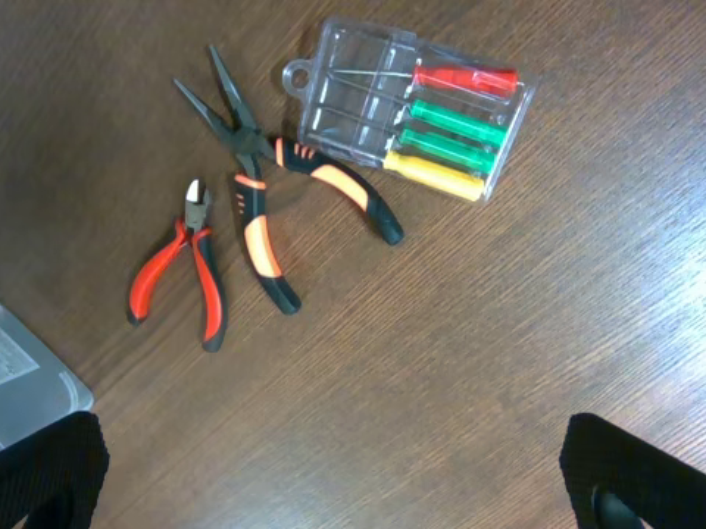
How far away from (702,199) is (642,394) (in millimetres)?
113

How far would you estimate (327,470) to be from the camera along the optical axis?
32.6 cm

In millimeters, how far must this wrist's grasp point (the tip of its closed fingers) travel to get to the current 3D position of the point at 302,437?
246

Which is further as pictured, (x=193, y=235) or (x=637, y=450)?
(x=193, y=235)

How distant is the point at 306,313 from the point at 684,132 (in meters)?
0.232

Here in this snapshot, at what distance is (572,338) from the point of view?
281 mm

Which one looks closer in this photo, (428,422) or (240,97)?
(240,97)

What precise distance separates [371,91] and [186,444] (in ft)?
0.903

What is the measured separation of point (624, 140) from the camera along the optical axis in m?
0.258

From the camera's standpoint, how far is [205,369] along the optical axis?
329 millimetres

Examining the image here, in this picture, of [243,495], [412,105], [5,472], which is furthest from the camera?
[243,495]

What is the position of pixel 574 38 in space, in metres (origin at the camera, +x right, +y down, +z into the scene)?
(0.116, -0.119, 0.254)

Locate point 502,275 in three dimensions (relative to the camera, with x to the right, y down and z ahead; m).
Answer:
(0.087, 0.006, 0.282)

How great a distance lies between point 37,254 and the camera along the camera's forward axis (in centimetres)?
33.9

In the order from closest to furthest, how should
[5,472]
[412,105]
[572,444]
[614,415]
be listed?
1. [5,472]
2. [572,444]
3. [412,105]
4. [614,415]

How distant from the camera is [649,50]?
9.79 inches

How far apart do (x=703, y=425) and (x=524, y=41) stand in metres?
0.237

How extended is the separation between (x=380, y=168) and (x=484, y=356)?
5.08 inches

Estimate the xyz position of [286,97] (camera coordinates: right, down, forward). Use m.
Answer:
(-0.041, -0.101, 0.286)

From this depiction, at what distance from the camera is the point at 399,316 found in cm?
29.7

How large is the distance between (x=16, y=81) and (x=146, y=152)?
0.361 feet

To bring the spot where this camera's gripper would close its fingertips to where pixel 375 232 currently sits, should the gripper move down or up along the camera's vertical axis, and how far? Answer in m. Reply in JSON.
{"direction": "up", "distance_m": 0.054}

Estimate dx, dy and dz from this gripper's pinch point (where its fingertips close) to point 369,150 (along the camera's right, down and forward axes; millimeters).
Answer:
(14, -98, 173)

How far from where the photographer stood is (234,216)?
305 millimetres

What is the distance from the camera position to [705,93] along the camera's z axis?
248 mm

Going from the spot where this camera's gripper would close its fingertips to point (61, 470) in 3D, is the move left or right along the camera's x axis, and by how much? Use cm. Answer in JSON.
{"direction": "left", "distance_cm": 4.5}

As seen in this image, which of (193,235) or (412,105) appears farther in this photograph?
(193,235)
